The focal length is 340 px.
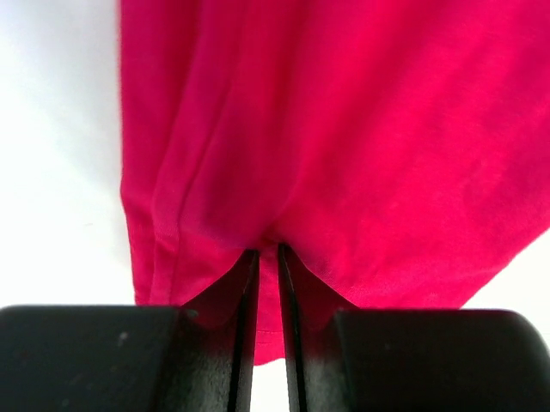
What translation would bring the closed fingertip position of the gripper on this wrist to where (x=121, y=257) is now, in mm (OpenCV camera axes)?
(-74, 7, 20)

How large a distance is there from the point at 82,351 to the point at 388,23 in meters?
0.10

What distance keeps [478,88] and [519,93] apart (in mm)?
13

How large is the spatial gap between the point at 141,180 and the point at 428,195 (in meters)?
0.11

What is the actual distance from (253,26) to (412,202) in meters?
0.08

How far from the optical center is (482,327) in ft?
0.11

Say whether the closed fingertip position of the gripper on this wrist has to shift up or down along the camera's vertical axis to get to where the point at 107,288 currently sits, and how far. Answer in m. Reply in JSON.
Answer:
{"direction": "down", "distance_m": 0.027}

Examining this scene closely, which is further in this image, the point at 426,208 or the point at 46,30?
the point at 426,208

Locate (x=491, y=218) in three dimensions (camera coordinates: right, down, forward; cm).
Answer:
(8.3, 0.4, 13.0)

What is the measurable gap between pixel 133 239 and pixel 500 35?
0.15 m

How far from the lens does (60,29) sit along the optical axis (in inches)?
4.09

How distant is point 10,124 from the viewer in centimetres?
12.8

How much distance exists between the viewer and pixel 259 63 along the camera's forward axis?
0.10 metres

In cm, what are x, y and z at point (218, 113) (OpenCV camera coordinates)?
(-2.0, -3.2, 11.6)

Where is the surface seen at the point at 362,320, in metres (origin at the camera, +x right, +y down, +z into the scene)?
(0.009, 0.011, 0.033)

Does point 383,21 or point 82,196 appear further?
point 82,196

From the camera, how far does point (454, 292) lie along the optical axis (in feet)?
0.51

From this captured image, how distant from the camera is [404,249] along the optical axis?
0.14 m

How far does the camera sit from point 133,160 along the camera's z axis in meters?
0.13

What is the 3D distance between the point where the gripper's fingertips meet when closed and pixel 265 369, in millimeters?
113

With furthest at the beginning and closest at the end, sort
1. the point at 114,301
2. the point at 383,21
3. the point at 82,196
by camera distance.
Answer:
1. the point at 114,301
2. the point at 82,196
3. the point at 383,21

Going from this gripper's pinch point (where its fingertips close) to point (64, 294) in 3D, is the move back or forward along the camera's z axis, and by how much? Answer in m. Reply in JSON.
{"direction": "forward", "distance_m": 0.047}

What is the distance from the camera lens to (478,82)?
0.343 feet

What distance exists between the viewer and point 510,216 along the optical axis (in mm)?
127

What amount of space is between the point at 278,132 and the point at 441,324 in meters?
0.09

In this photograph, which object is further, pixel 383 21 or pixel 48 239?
pixel 48 239

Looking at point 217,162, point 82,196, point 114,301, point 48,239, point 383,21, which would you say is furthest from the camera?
point 114,301
